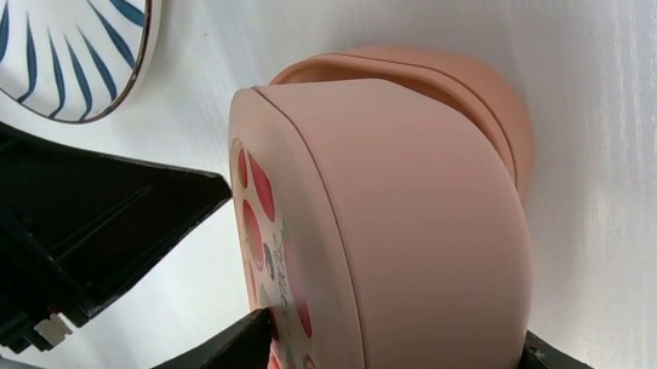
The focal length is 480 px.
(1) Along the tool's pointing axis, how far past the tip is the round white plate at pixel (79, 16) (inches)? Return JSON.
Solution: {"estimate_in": 7.0}
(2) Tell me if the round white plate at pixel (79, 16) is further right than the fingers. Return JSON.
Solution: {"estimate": false}
